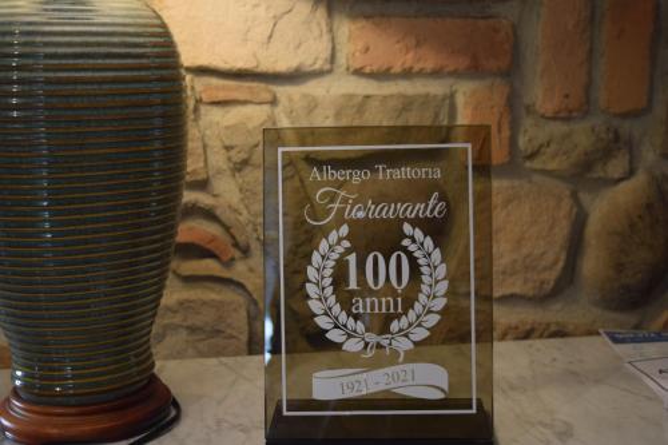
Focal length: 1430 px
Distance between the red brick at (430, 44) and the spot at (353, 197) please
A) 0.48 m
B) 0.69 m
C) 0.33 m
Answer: A
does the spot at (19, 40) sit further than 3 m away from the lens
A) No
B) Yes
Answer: A
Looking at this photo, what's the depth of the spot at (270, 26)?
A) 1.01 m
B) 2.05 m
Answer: B
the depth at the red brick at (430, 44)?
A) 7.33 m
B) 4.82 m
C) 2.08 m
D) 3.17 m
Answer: C
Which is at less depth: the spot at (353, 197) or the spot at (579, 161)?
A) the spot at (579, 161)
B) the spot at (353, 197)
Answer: B
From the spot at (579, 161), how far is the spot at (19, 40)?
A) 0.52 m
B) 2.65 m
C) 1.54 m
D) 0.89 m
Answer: D
